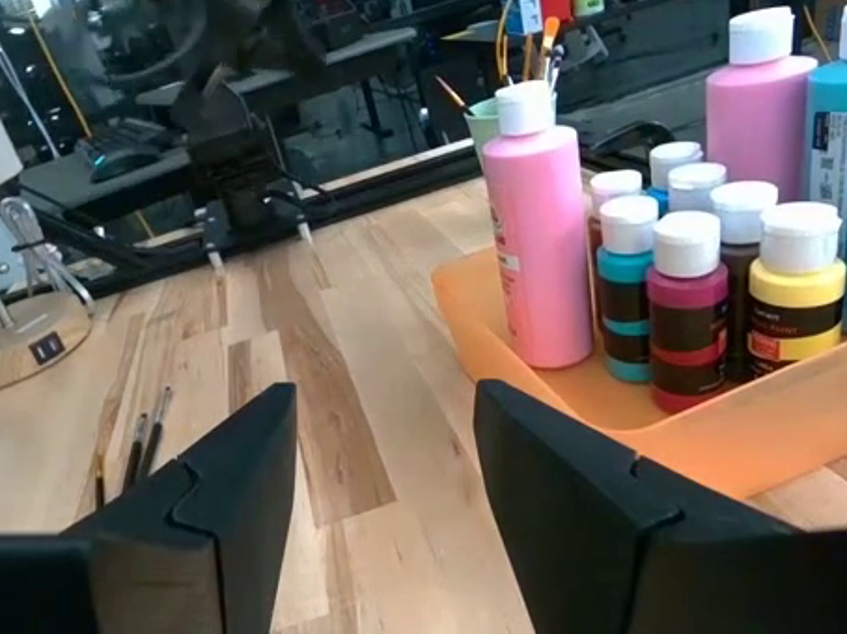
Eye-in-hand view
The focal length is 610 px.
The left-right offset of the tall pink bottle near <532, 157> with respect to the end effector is 9 centimeters right.
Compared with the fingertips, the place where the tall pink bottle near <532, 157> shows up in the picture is higher.
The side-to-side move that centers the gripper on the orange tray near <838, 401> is 19 centimeters right.
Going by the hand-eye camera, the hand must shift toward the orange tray down.
